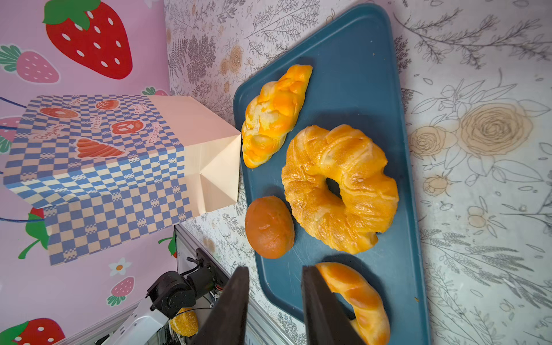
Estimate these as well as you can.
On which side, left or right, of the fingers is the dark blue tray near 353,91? right
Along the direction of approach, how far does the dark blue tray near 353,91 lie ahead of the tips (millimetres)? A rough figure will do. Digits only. 177
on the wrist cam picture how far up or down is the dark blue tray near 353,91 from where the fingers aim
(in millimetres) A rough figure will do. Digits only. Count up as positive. 65
